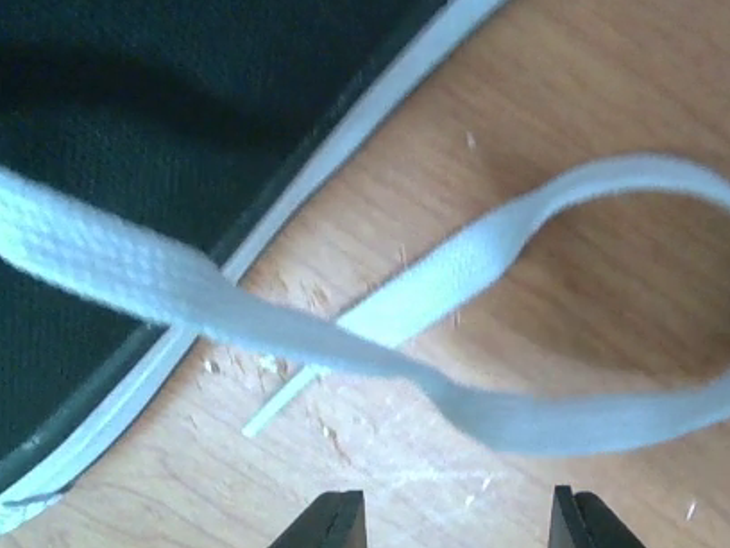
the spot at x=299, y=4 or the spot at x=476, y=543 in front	the spot at x=299, y=4
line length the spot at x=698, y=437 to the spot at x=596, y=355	23 mm
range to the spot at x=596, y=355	118 mm
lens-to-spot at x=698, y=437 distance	116 mm
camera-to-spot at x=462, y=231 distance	119 mm
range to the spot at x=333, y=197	124 mm
